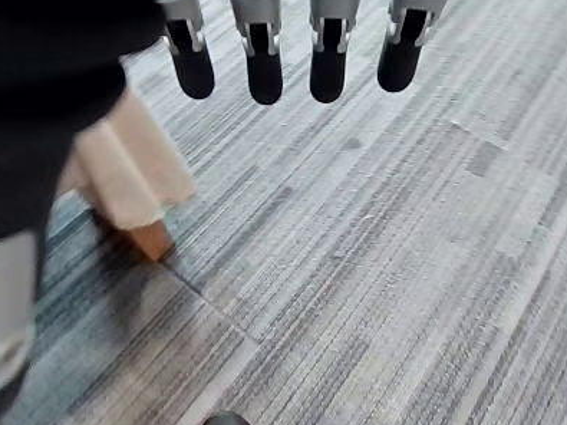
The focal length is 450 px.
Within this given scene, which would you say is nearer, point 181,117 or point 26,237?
point 26,237

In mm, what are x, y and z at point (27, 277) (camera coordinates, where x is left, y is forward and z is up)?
(94, 178, -24)

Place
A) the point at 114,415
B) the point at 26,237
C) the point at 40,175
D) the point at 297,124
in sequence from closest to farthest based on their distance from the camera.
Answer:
the point at 40,175
the point at 26,237
the point at 114,415
the point at 297,124

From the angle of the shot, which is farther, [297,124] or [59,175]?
[297,124]

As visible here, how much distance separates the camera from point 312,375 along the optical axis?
584 mm

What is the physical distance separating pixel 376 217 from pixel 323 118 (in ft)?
0.672

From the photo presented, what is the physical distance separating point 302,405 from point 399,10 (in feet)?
1.747

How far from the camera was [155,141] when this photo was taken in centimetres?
57.0

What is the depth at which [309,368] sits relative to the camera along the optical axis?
58.7 centimetres

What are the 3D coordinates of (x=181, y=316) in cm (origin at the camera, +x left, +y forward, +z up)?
(13.6, 63.1, -14.0)

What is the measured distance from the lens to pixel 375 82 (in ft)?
2.602

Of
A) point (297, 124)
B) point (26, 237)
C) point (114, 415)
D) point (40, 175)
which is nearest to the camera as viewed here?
point (40, 175)

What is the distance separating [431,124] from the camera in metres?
0.742

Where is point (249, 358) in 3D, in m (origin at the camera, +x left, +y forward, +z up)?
(0.043, 0.599, -0.188)

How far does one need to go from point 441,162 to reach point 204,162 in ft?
1.259

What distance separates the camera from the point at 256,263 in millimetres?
658

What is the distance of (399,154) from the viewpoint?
2.356 ft

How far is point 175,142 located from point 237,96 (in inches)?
5.31

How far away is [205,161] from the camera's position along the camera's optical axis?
738mm

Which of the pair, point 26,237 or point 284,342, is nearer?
point 26,237

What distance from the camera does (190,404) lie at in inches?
22.86

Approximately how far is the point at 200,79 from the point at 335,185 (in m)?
0.542

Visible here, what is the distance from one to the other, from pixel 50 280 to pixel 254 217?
0.293 metres
